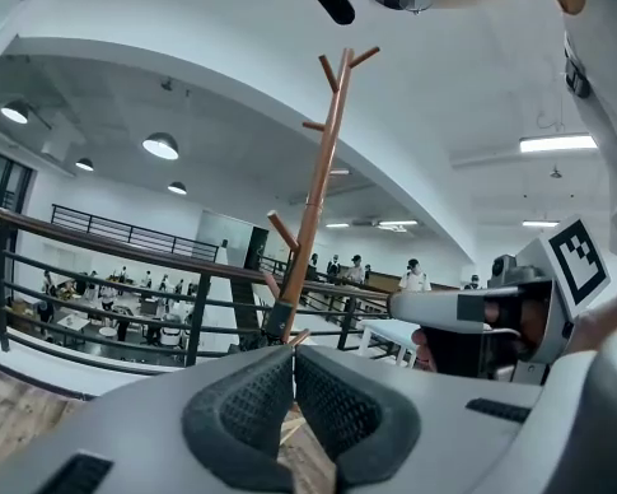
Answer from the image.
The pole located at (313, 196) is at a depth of 37.9 centimeters.
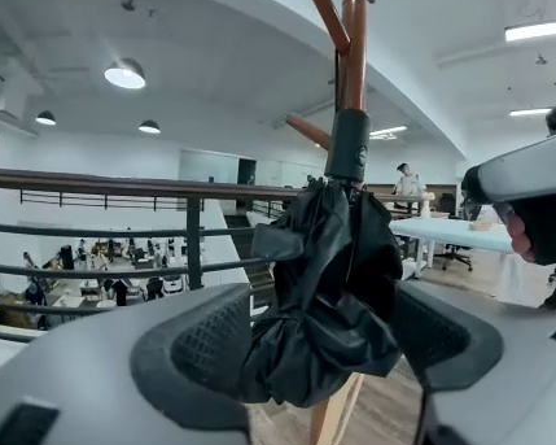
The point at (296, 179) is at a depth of 642.0 centimeters.
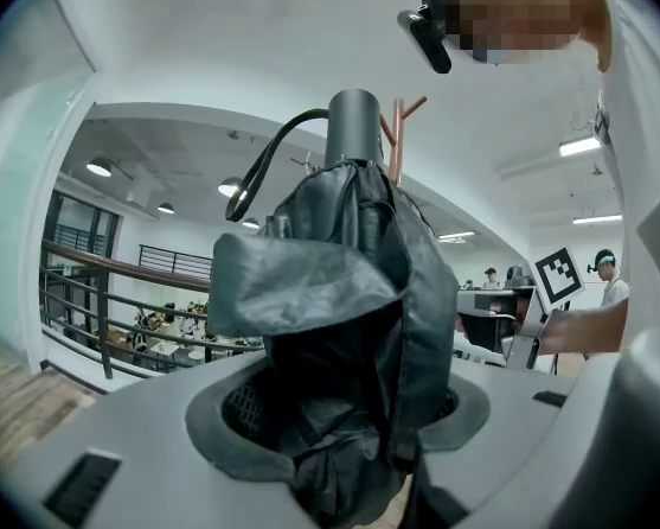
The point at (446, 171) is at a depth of 191.1 centimeters.
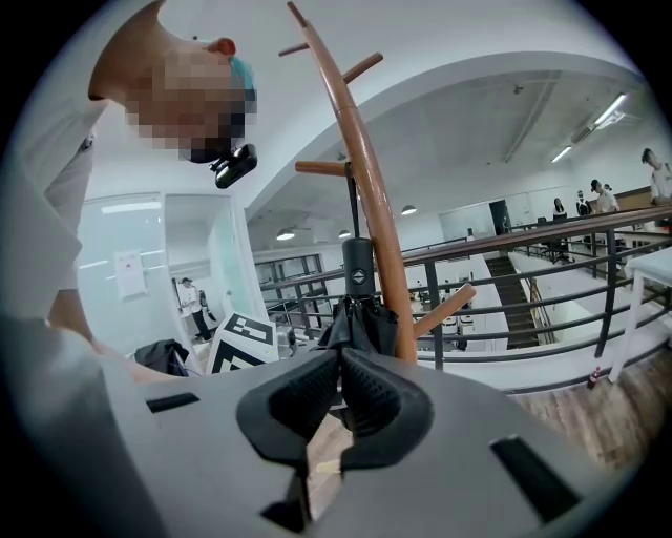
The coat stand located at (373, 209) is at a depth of 16.5 centimeters.
